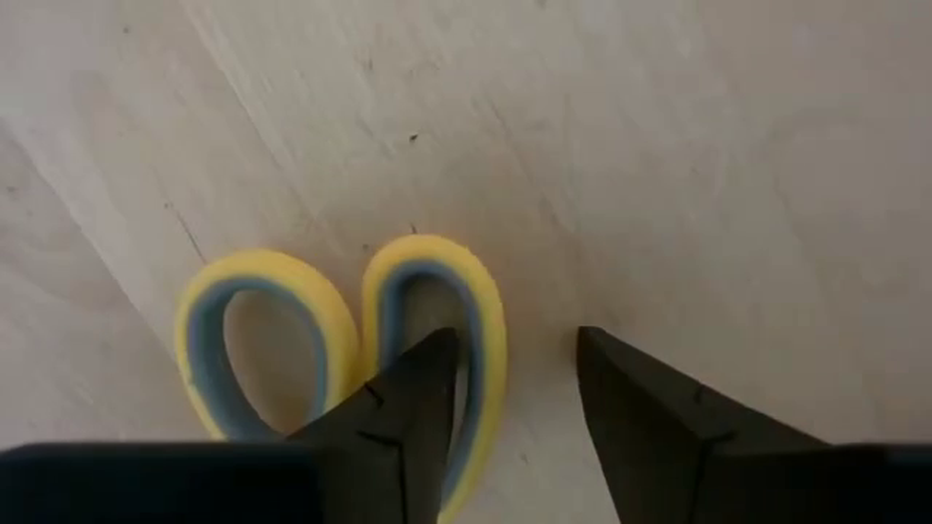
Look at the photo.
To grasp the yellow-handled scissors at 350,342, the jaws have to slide left.
